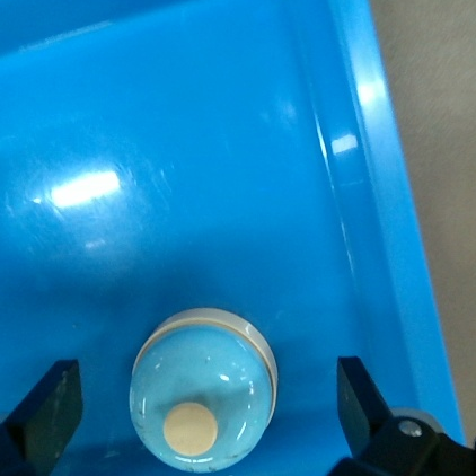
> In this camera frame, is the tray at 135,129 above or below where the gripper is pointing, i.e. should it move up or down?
Up, in the camera frame.
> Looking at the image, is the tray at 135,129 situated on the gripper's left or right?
Easy: left.
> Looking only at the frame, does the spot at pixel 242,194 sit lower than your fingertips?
No.
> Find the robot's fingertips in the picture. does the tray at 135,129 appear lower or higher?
The tray at 135,129 is higher in the picture.
